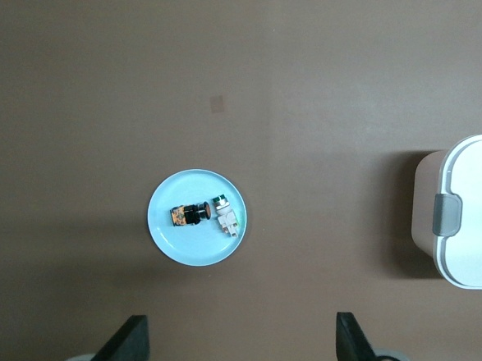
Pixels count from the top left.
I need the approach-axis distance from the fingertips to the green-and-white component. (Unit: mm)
About 417 mm
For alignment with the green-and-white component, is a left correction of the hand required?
Yep
